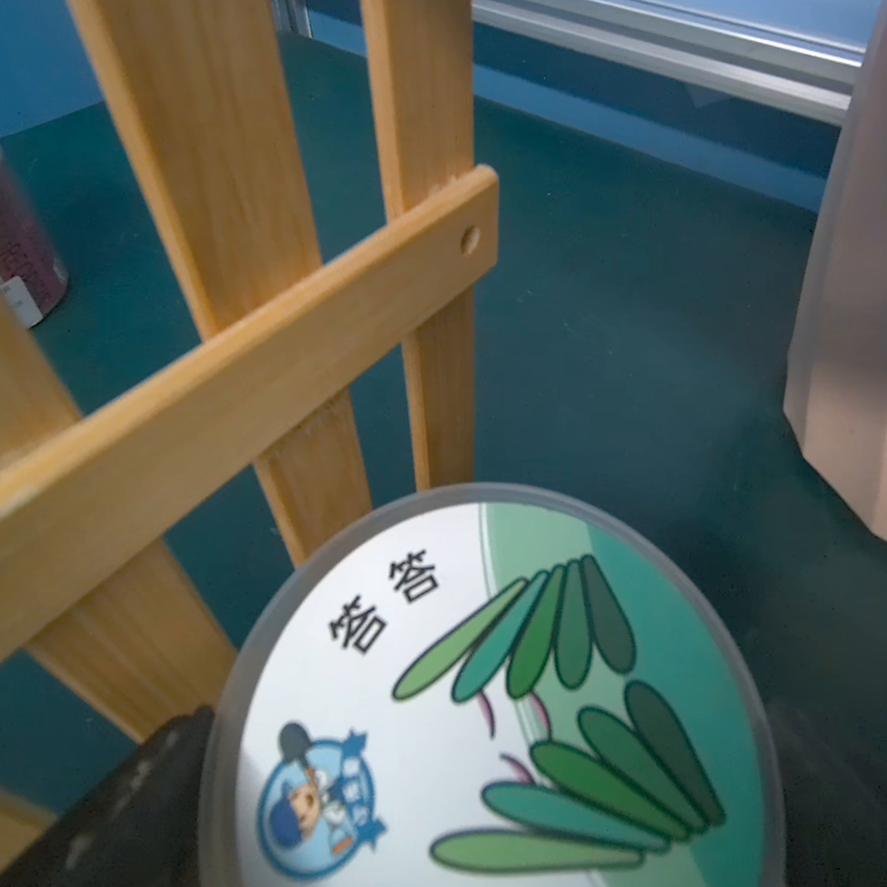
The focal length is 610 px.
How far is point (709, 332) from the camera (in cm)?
31.5
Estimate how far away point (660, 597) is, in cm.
9.6
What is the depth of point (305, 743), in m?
0.084
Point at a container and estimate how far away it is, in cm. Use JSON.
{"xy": [489, 792], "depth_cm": 8.0}
